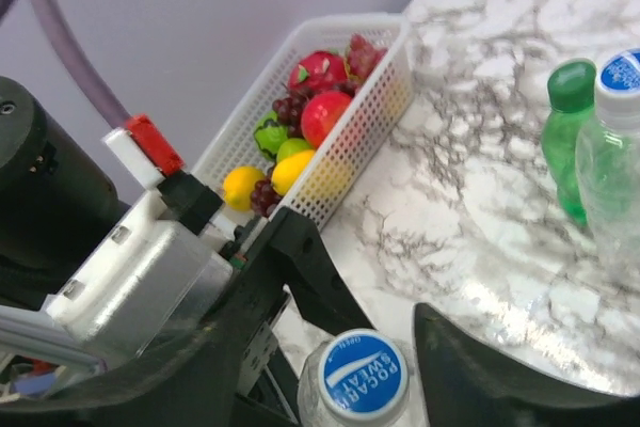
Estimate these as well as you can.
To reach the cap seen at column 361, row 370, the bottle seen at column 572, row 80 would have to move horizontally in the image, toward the left.
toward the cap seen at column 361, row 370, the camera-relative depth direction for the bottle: closer
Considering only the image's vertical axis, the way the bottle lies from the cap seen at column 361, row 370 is up.
